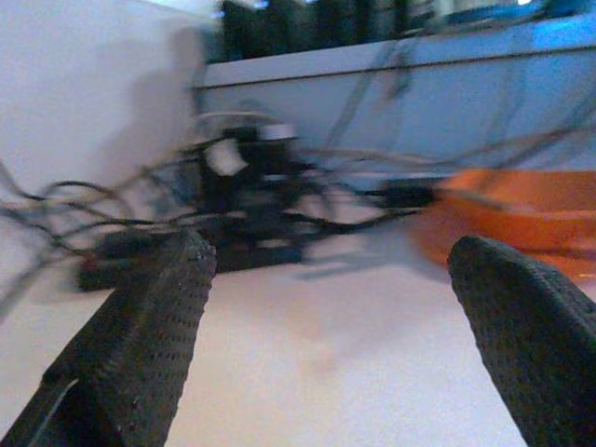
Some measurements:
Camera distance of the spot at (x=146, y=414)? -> Approx. 6.4 cm.
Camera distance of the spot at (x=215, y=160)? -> Approx. 55.5 cm.
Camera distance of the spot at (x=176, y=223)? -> Approx. 44.9 cm.
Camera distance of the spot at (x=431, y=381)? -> Approx. 24.5 cm.
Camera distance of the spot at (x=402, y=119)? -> Approx. 58.3 cm.
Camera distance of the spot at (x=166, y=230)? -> Approx. 42.7 cm.
